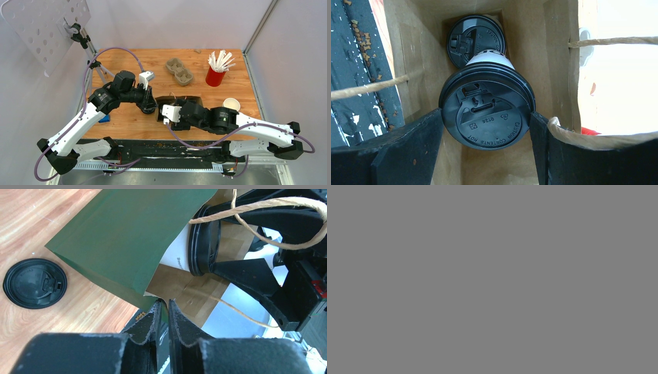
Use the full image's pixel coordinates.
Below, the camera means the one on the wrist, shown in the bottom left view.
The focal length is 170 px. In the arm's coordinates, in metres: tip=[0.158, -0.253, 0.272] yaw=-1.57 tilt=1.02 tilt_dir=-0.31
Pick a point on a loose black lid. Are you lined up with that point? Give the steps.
Loose black lid: at (35, 283)
Spot straight below the gripper: (112, 295)
Gap right in the picture ≈ -0.143 m
Gap up in the picture ≈ 0.021 m
Picture right, in the arm's axes = (cos(yaw), sin(yaw)) = (cos(-1.57), sin(-1.57)) = (0.001, -1.000)
Picture up, in the arm's axes = (-sin(yaw), cos(yaw)) = (1.000, 0.001)
Move = gap right * picture right + gap up * picture up = -0.143 * (0.001, -1.000) + 0.021 * (1.000, 0.001) = (0.021, 0.143) m
New position = tip + move = (0.158, -0.253) + (0.021, 0.143) = (0.179, -0.110) m
Length of the move = sqrt(0.021^2 + 0.143^2) = 0.145 m
Lined up (within 0.02 m)? 0.145 >= 0.02, so no
